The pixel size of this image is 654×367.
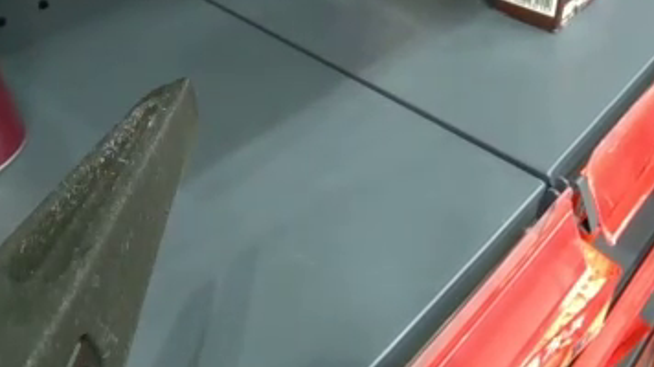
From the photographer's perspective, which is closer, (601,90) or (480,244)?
(480,244)

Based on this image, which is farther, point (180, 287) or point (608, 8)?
point (608, 8)

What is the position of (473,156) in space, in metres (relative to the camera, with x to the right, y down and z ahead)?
(0.077, -0.014, 0.310)

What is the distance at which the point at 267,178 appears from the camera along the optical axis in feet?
1.007

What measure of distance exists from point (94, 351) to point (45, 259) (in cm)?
1.4

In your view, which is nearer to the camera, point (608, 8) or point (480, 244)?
point (480, 244)

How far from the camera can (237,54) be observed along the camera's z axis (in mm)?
385

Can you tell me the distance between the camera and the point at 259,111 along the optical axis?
0.342 meters

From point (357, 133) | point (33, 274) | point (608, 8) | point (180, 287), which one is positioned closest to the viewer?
point (33, 274)

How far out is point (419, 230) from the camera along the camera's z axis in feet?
0.921

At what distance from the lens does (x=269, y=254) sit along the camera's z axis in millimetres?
278

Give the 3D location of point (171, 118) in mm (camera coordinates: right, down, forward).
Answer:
(-28, -12, 114)

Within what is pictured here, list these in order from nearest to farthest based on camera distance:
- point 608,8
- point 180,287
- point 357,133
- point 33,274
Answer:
1. point 33,274
2. point 180,287
3. point 357,133
4. point 608,8

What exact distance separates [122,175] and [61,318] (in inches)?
1.07

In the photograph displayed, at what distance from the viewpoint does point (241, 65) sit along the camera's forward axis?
37.6 centimetres

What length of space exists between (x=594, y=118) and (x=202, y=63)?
23.8 centimetres

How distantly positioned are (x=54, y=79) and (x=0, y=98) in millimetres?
53

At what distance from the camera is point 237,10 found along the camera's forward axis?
0.418 metres

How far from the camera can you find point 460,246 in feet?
0.890

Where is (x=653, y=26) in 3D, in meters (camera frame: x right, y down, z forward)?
(0.219, -0.105, 0.379)

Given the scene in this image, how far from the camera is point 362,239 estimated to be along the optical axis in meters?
0.280

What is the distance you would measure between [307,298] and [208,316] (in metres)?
0.041

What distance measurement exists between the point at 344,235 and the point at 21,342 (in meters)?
0.211
